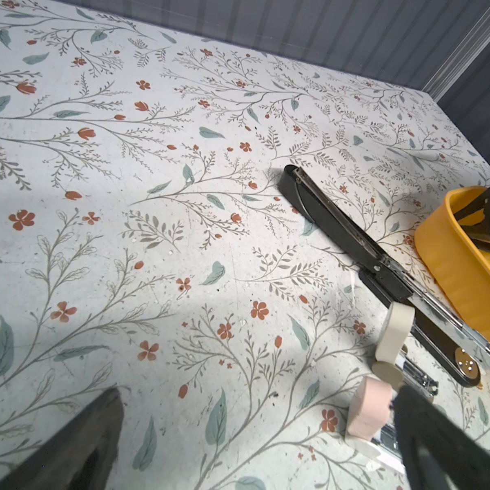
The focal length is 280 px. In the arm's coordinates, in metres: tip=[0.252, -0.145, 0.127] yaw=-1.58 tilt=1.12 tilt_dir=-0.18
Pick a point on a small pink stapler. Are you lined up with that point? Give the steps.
Small pink stapler: pixel (368, 409)
Where the gripper would land, going straight down: (198, 431)
Offset right in the picture: about 0.089 m
Offset up in the picture: about 0.007 m
Picture right, in the arm's axes = (cos(yaw), sin(yaw)) = (cos(-1.58), sin(-1.58)) = (-0.009, -1.000)
Picture up, in the arm's axes = (-sin(yaw), cos(yaw)) = (1.000, -0.009)
Move = offset right * picture right + offset up * picture up = 0.089 * (-0.009, -1.000) + 0.007 * (1.000, -0.009) = (0.006, -0.089) m
Goal = tip + move = (0.252, -0.145) + (0.006, -0.089) = (0.258, -0.234) m
Distance to move = sqrt(0.006^2 + (-0.089)^2) = 0.089 m
Lined up (within 0.02 m)? 0.089 >= 0.02, so no
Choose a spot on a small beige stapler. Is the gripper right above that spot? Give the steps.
Small beige stapler: pixel (393, 335)
Where the gripper would land, going straight down: (198, 431)
Offset right in the picture: about 0.133 m
Offset up in the picture: about 0.056 m
Picture right, in the arm's axes = (cos(yaw), sin(yaw)) = (cos(-1.58), sin(-1.58)) = (-0.009, -1.000)
Picture up, in the arm's axes = (-sin(yaw), cos(yaw)) = (1.000, -0.009)
Move = offset right * picture right + offset up * picture up = 0.133 * (-0.009, -1.000) + 0.056 * (1.000, -0.009) = (0.055, -0.134) m
Goal = tip + move = (0.252, -0.145) + (0.055, -0.134) = (0.307, -0.279) m
Distance to move = sqrt(0.055^2 + (-0.134)^2) = 0.145 m
Lined up (within 0.02 m)? 0.145 >= 0.02, so no
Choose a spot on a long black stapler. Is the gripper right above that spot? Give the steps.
Long black stapler: pixel (386, 272)
Where the gripper would land, going straight down: (198, 431)
Offset right in the picture: about 0.174 m
Offset up in the picture: about 0.130 m
Picture right, in the arm's axes = (cos(yaw), sin(yaw)) = (cos(-1.58), sin(-1.58)) = (-0.009, -1.000)
Picture up, in the arm's axes = (-sin(yaw), cos(yaw)) = (1.000, -0.009)
Move = offset right * picture right + offset up * picture up = 0.174 * (-0.009, -1.000) + 0.130 * (1.000, -0.009) = (0.128, -0.175) m
Goal = tip + move = (0.252, -0.145) + (0.128, -0.175) = (0.380, -0.320) m
Distance to move = sqrt(0.128^2 + (-0.175)^2) = 0.217 m
Lined up (within 0.02 m)? 0.217 >= 0.02, so no
